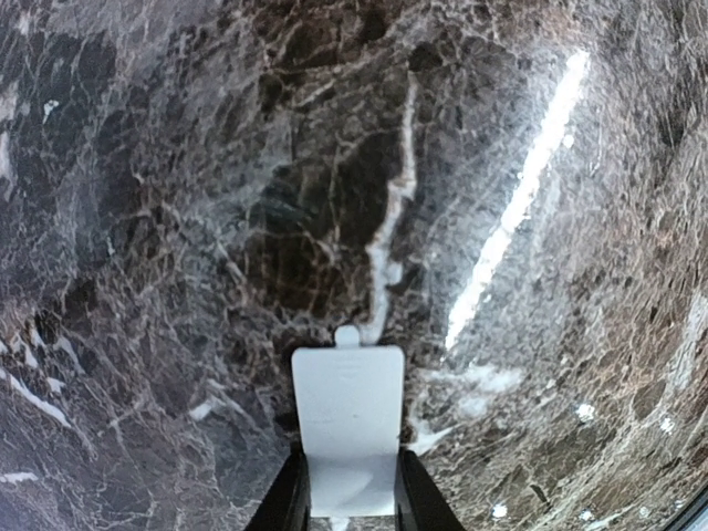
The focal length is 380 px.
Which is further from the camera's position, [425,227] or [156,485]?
[156,485]

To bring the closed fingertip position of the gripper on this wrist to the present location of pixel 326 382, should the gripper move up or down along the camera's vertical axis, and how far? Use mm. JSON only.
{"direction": "up", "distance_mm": 28}

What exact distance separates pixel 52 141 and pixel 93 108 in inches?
0.54

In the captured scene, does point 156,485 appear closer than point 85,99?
No

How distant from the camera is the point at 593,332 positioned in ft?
0.27

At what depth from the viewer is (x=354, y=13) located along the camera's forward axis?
59mm

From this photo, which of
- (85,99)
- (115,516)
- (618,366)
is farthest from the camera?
(115,516)

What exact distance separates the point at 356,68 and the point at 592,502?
17.1cm

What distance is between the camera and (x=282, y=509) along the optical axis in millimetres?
69

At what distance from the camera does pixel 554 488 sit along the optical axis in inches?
4.08

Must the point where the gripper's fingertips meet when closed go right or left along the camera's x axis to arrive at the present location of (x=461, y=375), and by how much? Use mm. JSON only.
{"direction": "right", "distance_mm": 25}

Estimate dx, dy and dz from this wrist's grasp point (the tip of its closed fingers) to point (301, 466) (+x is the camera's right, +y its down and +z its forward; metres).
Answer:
(-0.013, -0.004, -0.007)

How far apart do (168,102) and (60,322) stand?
6.3cm

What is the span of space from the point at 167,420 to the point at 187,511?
1.75 inches

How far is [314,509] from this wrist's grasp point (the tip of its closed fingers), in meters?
0.02

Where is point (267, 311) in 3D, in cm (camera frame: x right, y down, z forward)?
(-1.6, 0.9, 7.8)

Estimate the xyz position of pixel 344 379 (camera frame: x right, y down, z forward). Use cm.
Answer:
(0.0, 2.5, 8.3)

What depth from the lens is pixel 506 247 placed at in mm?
74

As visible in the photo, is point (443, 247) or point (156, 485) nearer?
point (443, 247)

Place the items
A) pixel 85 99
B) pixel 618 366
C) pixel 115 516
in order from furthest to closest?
1. pixel 115 516
2. pixel 618 366
3. pixel 85 99

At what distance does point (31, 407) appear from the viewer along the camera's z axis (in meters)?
0.09

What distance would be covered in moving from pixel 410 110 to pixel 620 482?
0.518 feet

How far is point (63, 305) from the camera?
0.08m

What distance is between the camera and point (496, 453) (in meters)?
0.10

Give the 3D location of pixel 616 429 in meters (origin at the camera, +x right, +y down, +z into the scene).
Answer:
(0.090, 0.054, 0.096)

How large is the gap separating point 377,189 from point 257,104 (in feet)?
0.09

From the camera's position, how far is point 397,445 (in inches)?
3.52
